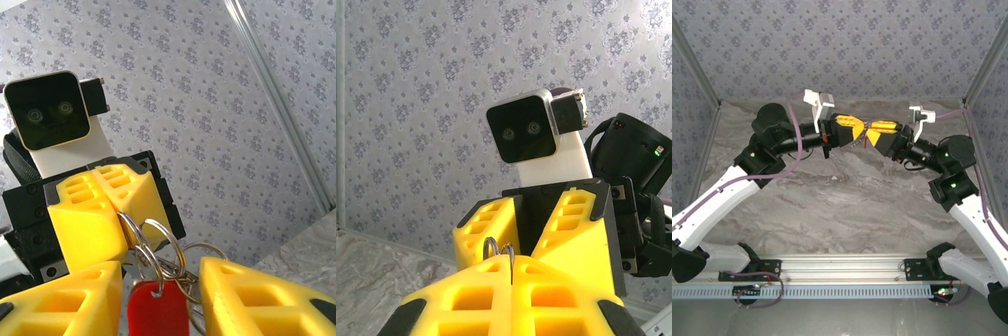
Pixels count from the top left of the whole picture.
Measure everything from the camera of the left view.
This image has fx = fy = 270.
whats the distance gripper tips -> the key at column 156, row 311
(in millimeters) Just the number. 30
